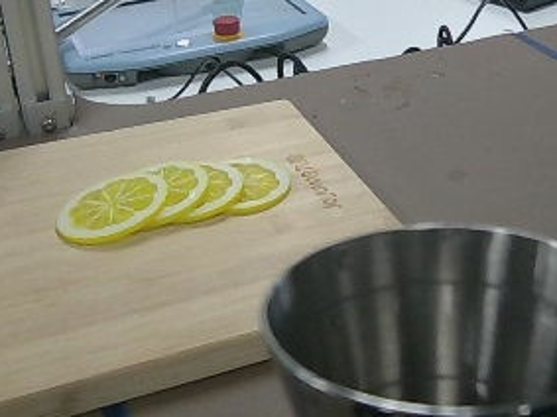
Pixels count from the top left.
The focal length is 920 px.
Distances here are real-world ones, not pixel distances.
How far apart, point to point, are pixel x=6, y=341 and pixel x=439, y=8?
866mm

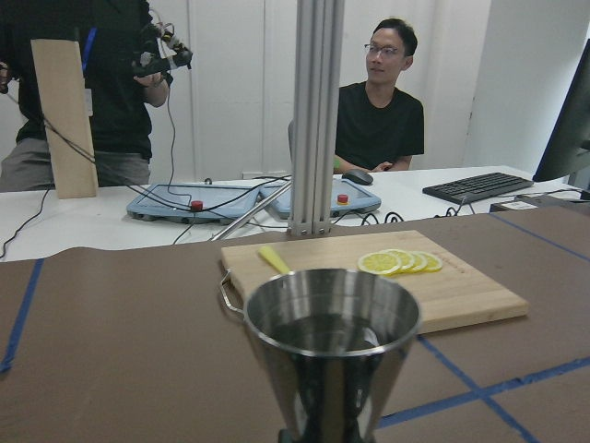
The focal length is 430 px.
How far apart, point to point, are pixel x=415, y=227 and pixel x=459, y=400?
429mm

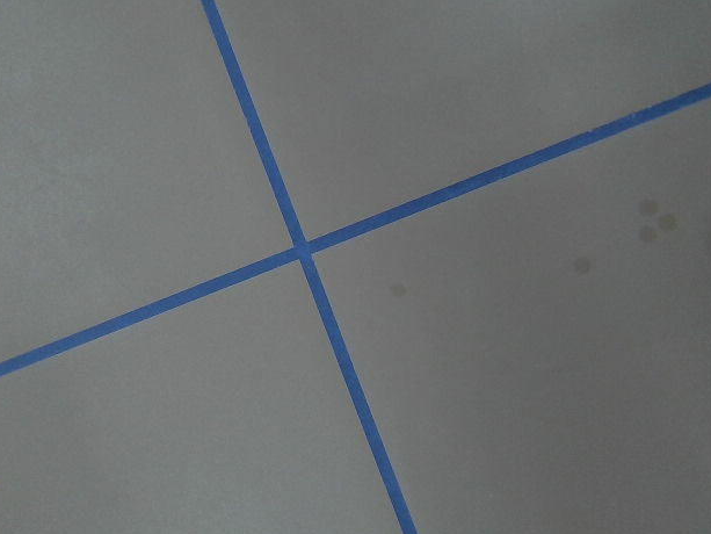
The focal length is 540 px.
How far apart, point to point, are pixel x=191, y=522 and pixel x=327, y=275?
219mm

